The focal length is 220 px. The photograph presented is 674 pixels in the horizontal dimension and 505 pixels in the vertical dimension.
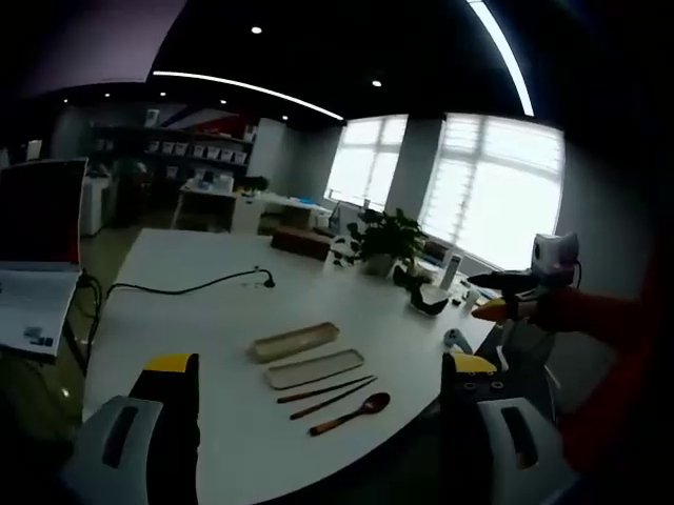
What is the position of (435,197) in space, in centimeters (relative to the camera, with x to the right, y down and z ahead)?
(142.4, -78.8, 270.7)

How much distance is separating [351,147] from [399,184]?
1.790 meters

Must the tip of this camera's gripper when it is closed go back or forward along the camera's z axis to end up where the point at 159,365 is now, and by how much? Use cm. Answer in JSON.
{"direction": "back", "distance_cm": 5.3}

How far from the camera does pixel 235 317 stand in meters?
0.525

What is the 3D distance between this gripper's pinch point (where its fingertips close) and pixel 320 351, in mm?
414

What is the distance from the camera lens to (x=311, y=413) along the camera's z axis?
32.1 centimetres

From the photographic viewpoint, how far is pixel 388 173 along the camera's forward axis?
3.518 m

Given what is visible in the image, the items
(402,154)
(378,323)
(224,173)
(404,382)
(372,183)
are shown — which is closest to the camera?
(404,382)

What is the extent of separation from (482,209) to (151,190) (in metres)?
6.311

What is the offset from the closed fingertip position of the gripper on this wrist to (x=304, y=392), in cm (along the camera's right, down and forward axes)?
(-4.5, 21.1, 24.0)

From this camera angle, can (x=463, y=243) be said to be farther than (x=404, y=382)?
Yes

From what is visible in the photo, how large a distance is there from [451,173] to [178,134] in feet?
19.520

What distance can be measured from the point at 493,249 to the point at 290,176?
17.443 ft

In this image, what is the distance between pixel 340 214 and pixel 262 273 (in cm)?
200.9

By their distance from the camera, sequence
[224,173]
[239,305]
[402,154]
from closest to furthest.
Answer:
[239,305] < [402,154] < [224,173]

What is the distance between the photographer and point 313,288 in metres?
0.815

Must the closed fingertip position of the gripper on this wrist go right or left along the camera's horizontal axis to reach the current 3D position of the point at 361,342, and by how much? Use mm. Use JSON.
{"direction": "right", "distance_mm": 89}

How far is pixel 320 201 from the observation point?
4974mm

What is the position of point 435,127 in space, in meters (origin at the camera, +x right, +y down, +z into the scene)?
(1.536, -1.862, 2.597)

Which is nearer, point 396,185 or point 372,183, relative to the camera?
point 396,185

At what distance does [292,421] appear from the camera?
29.6 cm

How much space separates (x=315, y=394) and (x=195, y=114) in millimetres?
6399

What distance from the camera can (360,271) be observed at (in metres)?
1.145

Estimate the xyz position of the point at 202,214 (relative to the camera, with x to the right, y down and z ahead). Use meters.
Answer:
(-2.760, -0.898, 4.221)

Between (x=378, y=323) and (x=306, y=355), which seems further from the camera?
(x=378, y=323)

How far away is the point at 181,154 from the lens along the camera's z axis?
4144mm

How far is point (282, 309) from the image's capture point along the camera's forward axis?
0.626 m
